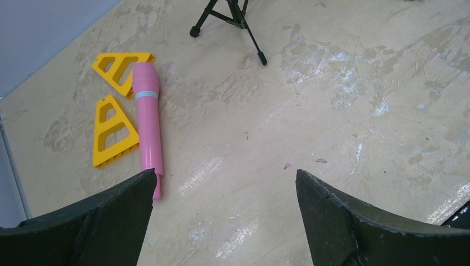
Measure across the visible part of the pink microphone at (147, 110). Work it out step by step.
Actual size: about 23.2 cm
Edge pixels: (143, 62), (157, 199)
Apparent size = sqrt((157 - 143)^2 + (199 - 62)^2) = 138 px
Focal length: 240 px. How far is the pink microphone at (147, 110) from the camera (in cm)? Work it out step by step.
Depth = focal length * actual size / apparent size = 240 * 23.2 / 138 = 40.3 cm
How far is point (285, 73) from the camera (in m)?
0.381
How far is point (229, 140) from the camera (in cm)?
36.9
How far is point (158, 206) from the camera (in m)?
0.365
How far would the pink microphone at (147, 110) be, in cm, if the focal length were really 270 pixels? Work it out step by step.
Depth = focal length * actual size / apparent size = 270 * 23.2 / 138 = 45.4 cm
